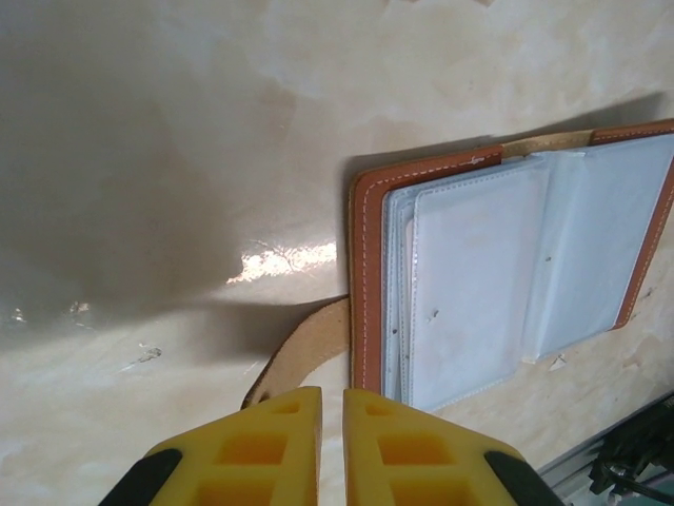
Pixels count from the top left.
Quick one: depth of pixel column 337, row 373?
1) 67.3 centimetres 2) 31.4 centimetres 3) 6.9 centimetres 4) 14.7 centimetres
4
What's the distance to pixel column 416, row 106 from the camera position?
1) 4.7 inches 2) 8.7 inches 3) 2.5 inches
1
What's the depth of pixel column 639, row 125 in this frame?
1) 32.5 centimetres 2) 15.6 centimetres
2
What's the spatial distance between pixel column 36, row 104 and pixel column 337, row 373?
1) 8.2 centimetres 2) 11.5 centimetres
2
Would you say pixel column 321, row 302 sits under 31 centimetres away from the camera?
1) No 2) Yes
2
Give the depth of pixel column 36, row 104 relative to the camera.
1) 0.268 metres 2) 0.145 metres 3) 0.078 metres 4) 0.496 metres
3
